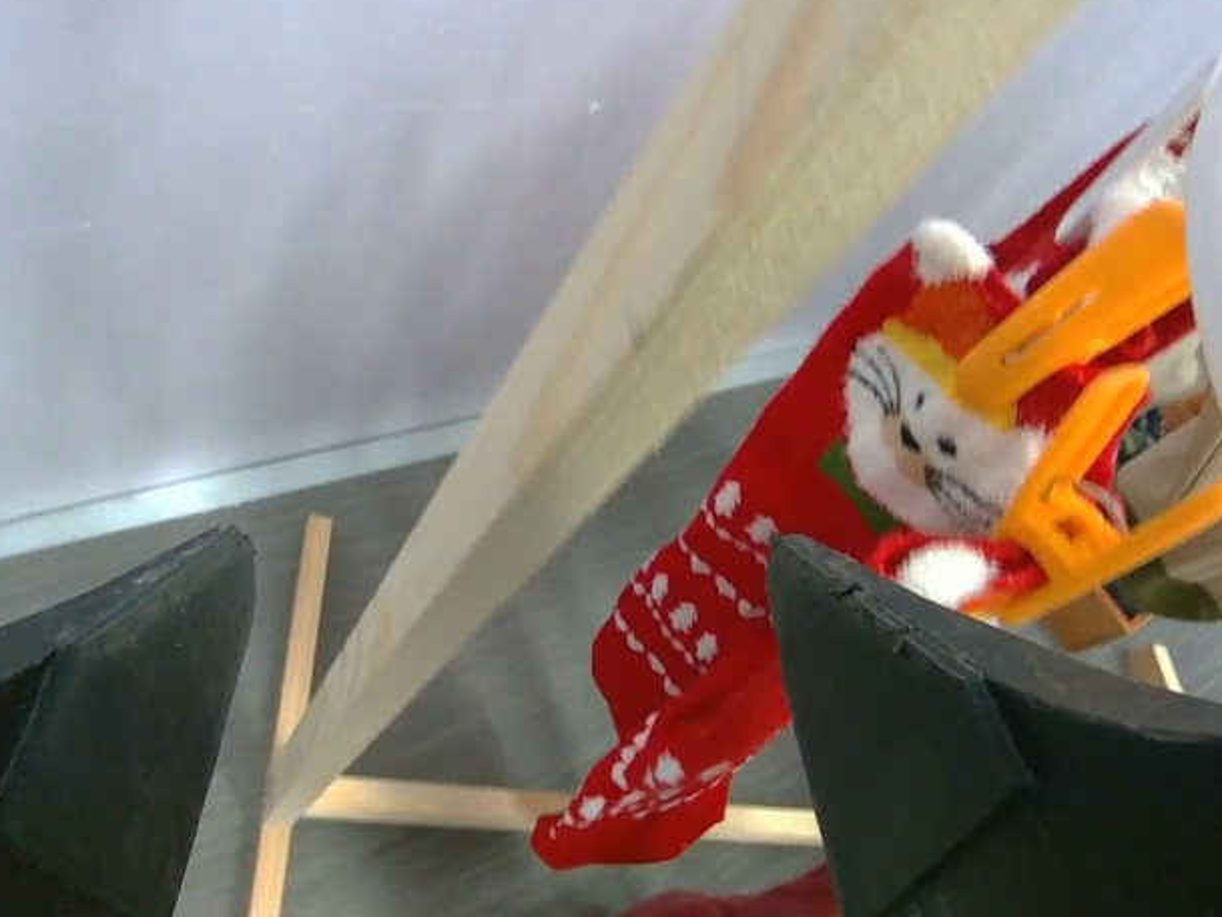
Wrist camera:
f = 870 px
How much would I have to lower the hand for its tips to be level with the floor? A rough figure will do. 30 cm.
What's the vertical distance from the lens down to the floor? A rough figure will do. 43 cm.
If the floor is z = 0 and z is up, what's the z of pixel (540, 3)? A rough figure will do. 27 cm.
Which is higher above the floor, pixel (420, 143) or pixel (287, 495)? Pixel (420, 143).
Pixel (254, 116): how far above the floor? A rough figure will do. 22 cm.
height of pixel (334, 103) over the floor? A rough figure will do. 23 cm.
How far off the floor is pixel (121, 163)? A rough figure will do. 21 cm.
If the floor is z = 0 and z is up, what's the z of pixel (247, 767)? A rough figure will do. 0 cm.
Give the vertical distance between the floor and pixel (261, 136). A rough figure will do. 22 cm.
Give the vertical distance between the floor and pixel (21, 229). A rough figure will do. 18 cm.
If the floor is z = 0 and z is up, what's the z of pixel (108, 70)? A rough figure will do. 24 cm.
